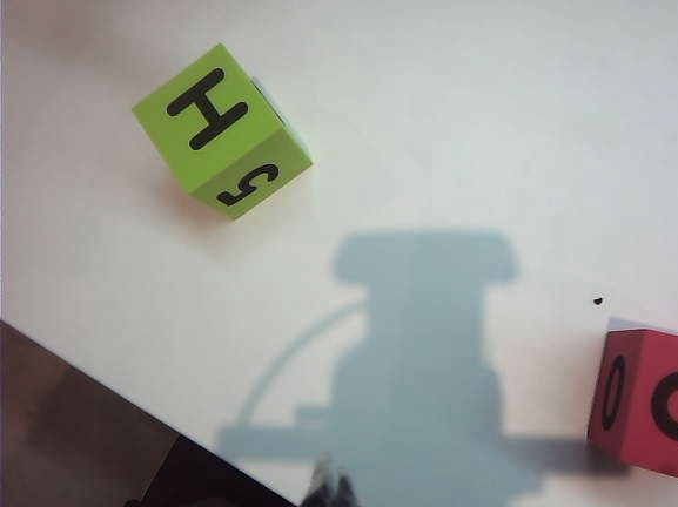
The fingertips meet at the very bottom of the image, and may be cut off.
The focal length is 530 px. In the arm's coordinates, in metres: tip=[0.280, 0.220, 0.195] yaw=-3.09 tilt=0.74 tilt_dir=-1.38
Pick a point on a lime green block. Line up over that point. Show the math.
Lime green block: at (217, 129)
Spot straight below the gripper: (412, 417)
Error right in the picture ≈ -0.081 m
Error up in the picture ≈ 0.124 m
Picture right, in the arm's axes = (cos(yaw), sin(yaw)) = (cos(-3.09), sin(-3.09)) = (-0.999, -0.052)
Picture up, in the arm's axes = (-sin(yaw), cos(yaw)) = (0.052, -0.999)
Move = error right × picture right + error up × picture up = -0.081 × (-0.999, -0.052) + 0.124 × (0.052, -0.999) = (0.087, -0.120) m
New position = tip + move = (0.280, 0.220) + (0.087, -0.120) = (0.367, 0.100) m
Distance to move = √(0.087² + (-0.120)²) = 0.148 m
Already lined up (within 0.02 m)? 0.148 ≥ 0.02, so no
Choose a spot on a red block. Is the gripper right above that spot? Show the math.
Red block: at (676, 411)
Spot straight below the gripper: (412, 417)
Error right in the picture ≈ 0.101 m
Error up in the picture ≈ 0.009 m
Picture right, in the arm's axes = (cos(yaw), sin(yaw)) = (cos(-3.09), sin(-3.09)) = (-0.999, -0.052)
Picture up, in the arm's axes = (-sin(yaw), cos(yaw)) = (0.052, -0.999)
Move = error right × picture right + error up × picture up = 0.101 × (-0.999, -0.052) + 0.009 × (0.052, -0.999) = (-0.100, -0.014) m
New position = tip + move = (0.280, 0.220) + (-0.100, -0.014) = (0.180, 0.206) m
Distance to move = √((-0.100)² + (-0.014)²) = 0.101 m
Lined up (within 0.02 m)? 0.101 ≥ 0.02, so no
